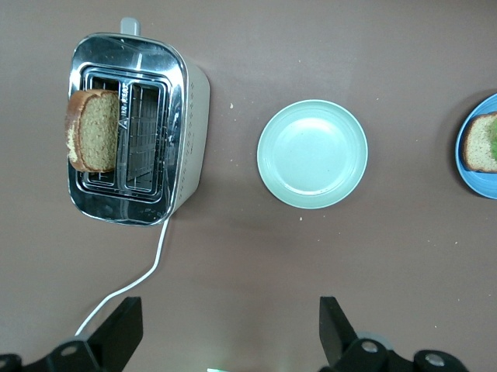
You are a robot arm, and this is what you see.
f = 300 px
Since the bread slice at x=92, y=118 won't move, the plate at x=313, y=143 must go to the left in the image to meet it.
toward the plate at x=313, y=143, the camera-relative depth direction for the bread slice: farther
